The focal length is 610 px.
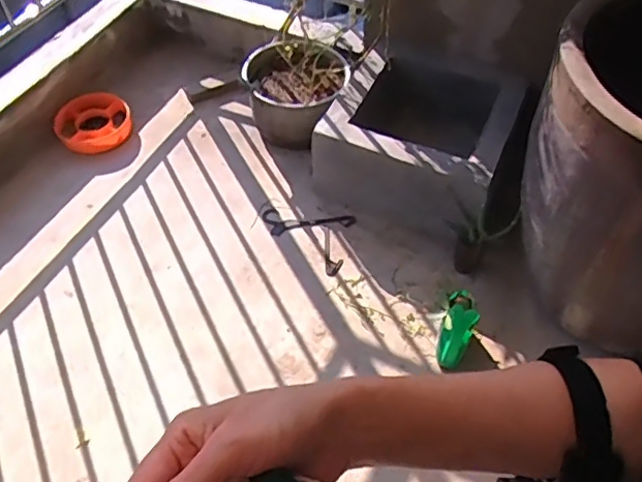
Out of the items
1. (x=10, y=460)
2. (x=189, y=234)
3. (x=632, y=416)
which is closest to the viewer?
(x=632, y=416)

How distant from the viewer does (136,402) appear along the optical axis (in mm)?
1561

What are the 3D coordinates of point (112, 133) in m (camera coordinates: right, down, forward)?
(-0.699, -0.359, 2.072)

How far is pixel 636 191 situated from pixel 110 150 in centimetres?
166.2

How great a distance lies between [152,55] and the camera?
96.85 inches

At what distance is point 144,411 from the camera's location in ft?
5.102

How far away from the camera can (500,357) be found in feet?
5.163

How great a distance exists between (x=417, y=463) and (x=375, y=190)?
141.9cm

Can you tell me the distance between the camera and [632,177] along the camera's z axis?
1.055m

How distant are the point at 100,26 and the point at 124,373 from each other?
1.381 meters

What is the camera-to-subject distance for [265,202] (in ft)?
6.374

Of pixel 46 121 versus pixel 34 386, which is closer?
pixel 34 386

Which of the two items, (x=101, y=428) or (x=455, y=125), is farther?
(x=455, y=125)

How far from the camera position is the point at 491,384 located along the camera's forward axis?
35.3cm

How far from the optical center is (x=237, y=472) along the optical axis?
31.1 centimetres

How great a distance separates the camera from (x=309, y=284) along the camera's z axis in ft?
5.679

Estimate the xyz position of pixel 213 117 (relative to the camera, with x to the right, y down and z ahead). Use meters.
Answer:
(-0.389, -0.448, 2.226)

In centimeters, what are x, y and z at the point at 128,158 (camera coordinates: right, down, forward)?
(-65.6, -28.1, 210.9)

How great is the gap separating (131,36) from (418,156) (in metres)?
1.334

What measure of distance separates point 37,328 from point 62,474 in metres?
0.427

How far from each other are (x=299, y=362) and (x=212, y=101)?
115.5cm

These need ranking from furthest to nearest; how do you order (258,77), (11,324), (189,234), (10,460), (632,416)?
1. (258,77)
2. (189,234)
3. (11,324)
4. (10,460)
5. (632,416)
